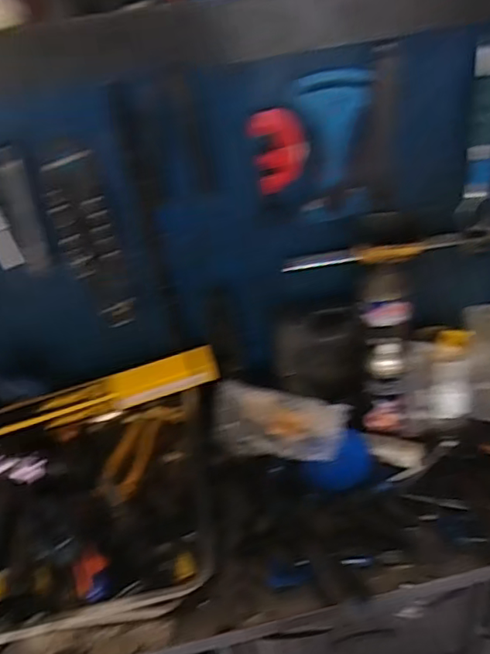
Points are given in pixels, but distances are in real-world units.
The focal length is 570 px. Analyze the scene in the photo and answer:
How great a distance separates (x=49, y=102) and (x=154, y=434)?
43.3 centimetres

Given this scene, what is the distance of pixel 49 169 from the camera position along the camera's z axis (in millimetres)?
732

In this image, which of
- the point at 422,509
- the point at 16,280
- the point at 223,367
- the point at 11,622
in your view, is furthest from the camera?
the point at 223,367

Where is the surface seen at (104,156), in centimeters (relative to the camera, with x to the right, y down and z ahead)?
(-17.3, -21.0, 73.8)

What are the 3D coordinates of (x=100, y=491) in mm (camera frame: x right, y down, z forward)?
(-192, 219, 749)

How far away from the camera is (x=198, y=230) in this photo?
2.664 ft

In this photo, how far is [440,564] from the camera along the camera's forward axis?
0.710m

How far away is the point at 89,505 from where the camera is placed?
73.1 cm

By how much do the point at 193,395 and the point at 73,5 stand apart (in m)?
0.530

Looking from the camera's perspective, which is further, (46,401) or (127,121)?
(46,401)

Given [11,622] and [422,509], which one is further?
[422,509]

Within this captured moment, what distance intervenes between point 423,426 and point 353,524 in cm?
20.6

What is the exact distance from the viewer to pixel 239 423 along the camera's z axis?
85.4 cm

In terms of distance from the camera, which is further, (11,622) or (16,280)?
(16,280)

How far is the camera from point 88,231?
0.778 metres

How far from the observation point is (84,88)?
2.212 feet

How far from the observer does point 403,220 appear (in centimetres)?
83.3

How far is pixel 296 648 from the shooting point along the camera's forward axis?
2.398 ft

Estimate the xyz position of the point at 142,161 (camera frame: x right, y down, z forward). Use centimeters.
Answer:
(-12.8, -20.8, 74.8)

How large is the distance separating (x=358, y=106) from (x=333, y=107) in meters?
0.034

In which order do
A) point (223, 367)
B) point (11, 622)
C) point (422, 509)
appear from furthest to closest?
1. point (223, 367)
2. point (422, 509)
3. point (11, 622)

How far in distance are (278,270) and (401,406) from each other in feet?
0.899

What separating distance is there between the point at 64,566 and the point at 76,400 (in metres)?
0.264
